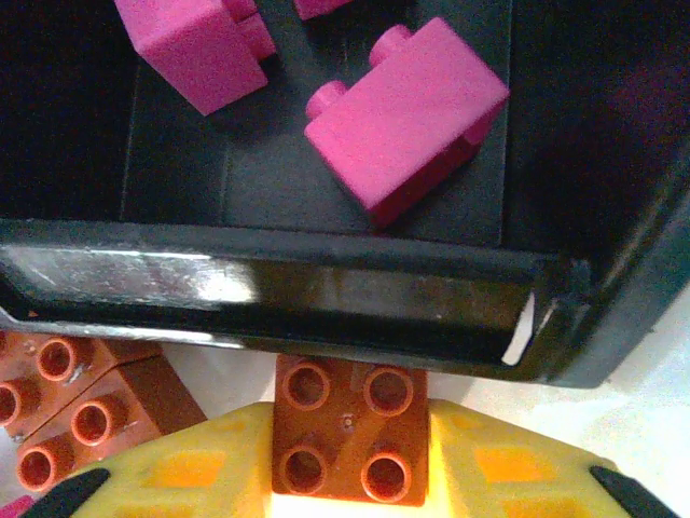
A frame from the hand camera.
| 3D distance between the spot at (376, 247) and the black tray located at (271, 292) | 2 centimetres |
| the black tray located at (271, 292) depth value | 7 centimetres |
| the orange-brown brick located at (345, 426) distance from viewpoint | 8 centimetres |
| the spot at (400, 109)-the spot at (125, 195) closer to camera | The spot at (400, 109) |
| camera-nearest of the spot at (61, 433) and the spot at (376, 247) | The spot at (376, 247) |
